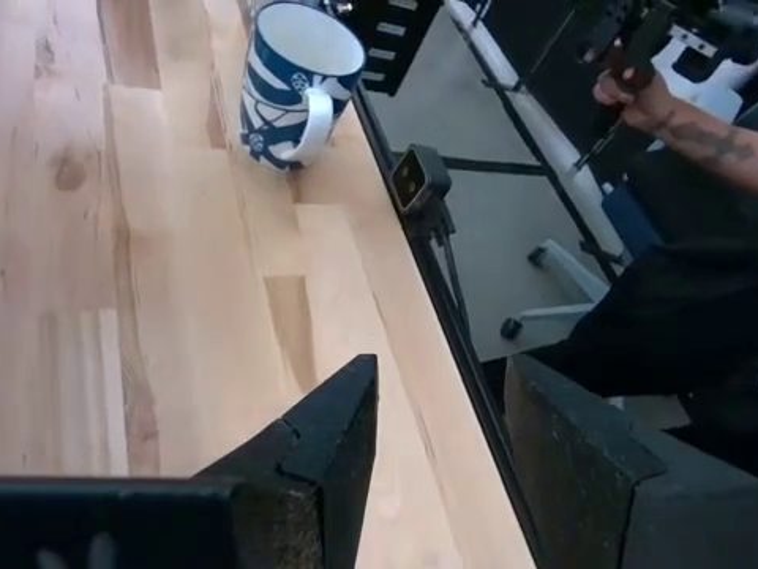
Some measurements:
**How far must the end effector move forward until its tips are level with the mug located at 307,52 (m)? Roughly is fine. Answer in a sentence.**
Moving straight along its axis, the tool tip reaches the level of the mug located at 307,52 after 0.30 meters.

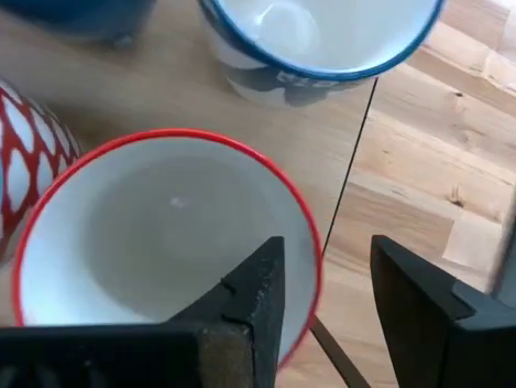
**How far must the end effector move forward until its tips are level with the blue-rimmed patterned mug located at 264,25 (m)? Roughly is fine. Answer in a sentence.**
Moving straight along its axis, the tool tip reaches the level of the blue-rimmed patterned mug located at 264,25 after 0.15 meters.

